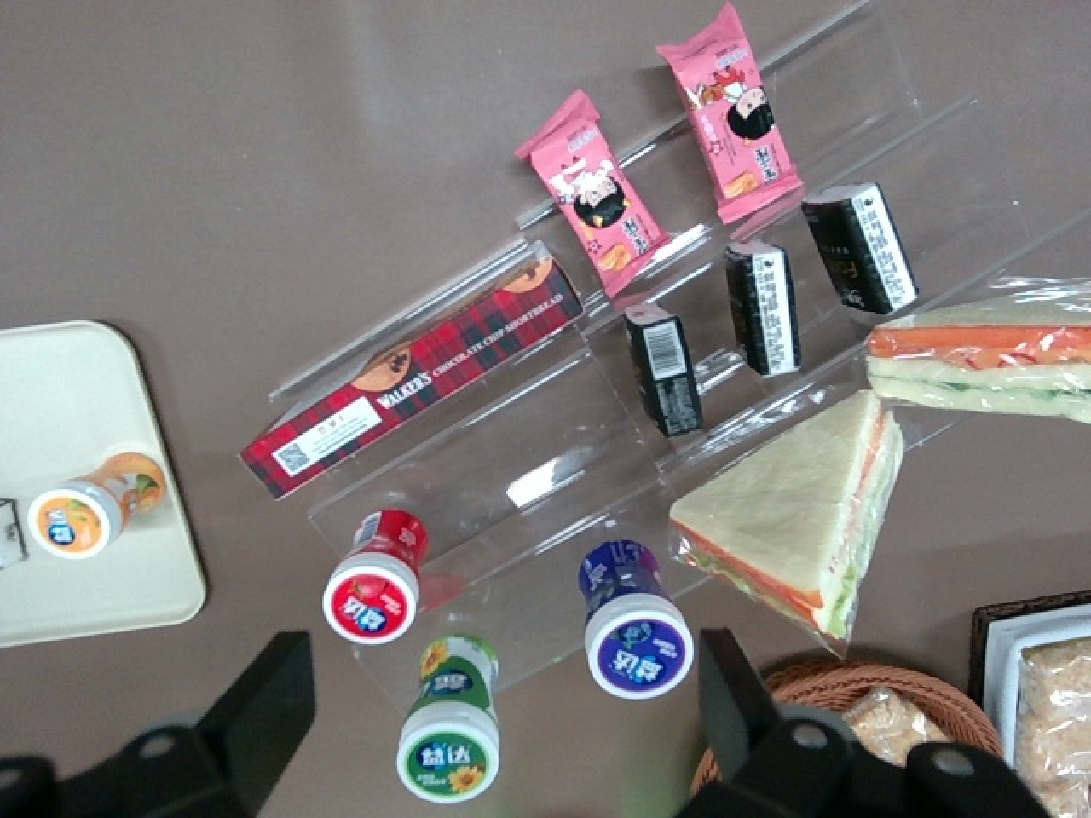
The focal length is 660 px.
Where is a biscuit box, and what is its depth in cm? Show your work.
Location: (418, 382)
Endpoints: (263, 483), (565, 275)
Apparent span = sqrt((565 - 263)^2 + (483 - 275)^2) = 367 px
True span: about 23.6 cm
Depth = focal length * true span / apparent span = 660 * 23.6 / 367 = 42.4 cm
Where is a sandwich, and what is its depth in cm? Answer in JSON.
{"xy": [982, 362], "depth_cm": 33.5}
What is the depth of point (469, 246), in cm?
49.8
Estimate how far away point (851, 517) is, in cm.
33.0
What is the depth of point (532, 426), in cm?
52.5
